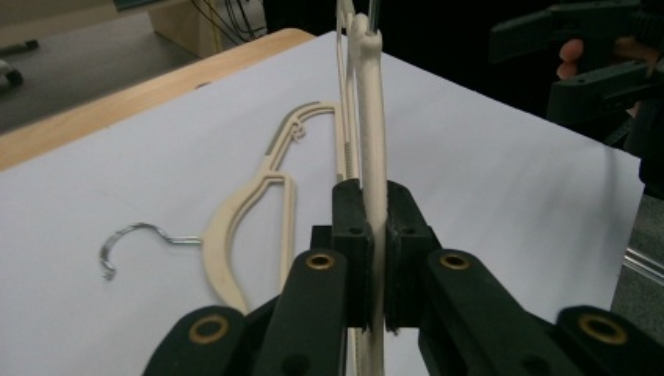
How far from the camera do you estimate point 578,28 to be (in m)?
0.223

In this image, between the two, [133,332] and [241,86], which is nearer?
[133,332]

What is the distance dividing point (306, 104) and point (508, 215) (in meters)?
0.263

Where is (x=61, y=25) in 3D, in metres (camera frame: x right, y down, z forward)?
(-0.924, -0.554, 1.153)

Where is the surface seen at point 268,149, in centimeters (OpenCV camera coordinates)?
(-6.8, -4.1, 36.5)

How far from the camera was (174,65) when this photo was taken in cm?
165.0

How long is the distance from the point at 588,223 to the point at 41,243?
0.497m

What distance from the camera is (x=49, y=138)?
395mm

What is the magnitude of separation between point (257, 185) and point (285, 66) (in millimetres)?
253

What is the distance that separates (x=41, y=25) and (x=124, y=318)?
1.343 meters

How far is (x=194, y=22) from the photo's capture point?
5.212 feet

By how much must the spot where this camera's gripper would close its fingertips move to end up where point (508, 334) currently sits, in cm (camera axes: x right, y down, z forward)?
(1.7, 1.5, -6.2)

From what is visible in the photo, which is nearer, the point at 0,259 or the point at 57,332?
the point at 57,332

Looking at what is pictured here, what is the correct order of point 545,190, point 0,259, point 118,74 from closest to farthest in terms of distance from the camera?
point 0,259 → point 545,190 → point 118,74

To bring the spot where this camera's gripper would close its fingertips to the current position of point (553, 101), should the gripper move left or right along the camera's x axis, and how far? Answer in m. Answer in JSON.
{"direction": "right", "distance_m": 0.106}

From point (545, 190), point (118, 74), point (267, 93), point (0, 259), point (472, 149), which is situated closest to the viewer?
point (0, 259)

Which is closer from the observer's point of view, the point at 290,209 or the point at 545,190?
the point at 290,209

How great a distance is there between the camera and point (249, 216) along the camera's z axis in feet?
1.025

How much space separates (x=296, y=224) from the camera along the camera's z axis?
0.311 meters

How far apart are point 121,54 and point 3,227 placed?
5.756 ft

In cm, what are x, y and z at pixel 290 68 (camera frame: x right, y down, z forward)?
(-6.2, -17.8, 50.3)

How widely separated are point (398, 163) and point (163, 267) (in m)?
0.250

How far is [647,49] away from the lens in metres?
0.214

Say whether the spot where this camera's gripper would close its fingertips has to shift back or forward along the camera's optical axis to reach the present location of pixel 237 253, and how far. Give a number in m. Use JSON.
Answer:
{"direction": "forward", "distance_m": 0.173}

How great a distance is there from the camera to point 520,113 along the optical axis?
1.508 ft

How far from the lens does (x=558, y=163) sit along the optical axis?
392mm

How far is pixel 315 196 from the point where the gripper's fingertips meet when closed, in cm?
22.2
